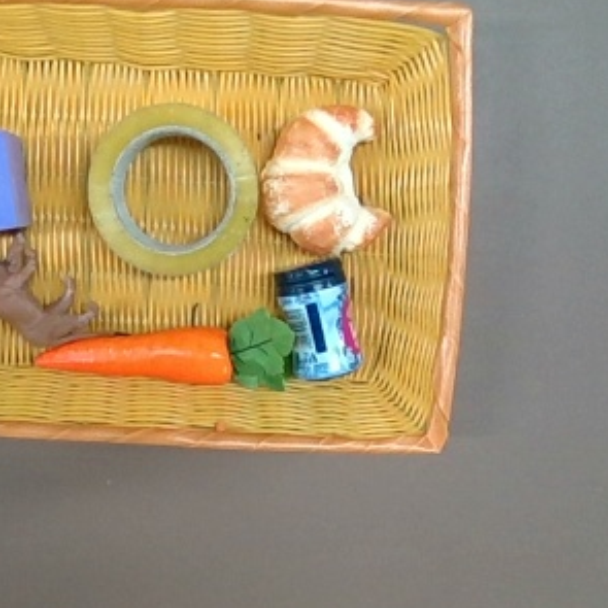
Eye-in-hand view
Would it be wrong to call the yellow wicker basket at (46,62) the smaller one compared with the tape?
Options: no | yes
yes
Is it false that the tape is bigger than the yellow wicker basket at (46,62) in real life?
Options: no | yes
yes
